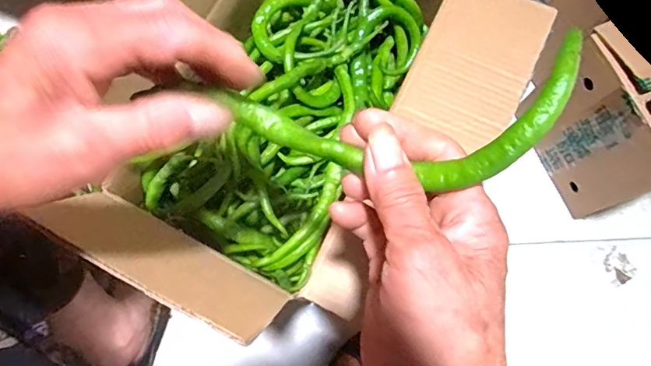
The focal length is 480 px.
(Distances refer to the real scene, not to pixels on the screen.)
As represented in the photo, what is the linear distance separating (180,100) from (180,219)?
0.794ft

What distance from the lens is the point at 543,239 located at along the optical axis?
736mm

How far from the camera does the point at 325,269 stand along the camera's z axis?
0.398m

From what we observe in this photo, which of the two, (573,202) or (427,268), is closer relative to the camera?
(427,268)

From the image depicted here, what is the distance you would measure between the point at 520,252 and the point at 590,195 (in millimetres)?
129

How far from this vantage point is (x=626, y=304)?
0.726m

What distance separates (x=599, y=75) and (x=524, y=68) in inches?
8.29

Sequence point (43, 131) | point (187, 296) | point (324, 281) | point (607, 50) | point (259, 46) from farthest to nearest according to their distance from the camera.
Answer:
point (607, 50) > point (259, 46) > point (324, 281) > point (187, 296) > point (43, 131)

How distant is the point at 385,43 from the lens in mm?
542

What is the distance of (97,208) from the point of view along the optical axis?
37.4 centimetres

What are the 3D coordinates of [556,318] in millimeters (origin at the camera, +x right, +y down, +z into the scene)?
(345, 203, 715)

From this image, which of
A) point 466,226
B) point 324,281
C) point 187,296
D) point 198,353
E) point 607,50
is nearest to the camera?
point 466,226

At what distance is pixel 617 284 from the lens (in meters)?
0.728

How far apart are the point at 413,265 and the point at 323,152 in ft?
0.256

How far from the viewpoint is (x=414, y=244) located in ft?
0.613

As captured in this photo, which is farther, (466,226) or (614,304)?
(614,304)

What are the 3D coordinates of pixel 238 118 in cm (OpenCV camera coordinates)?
(-4.4, -3.3, 24.4)

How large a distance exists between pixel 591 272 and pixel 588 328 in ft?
0.274

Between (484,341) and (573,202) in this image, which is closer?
(484,341)

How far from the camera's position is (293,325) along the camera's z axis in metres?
0.692

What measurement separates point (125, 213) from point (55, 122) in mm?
225

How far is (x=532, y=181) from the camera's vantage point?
0.750 metres

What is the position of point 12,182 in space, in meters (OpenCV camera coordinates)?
(-0.121, 0.000, 0.184)
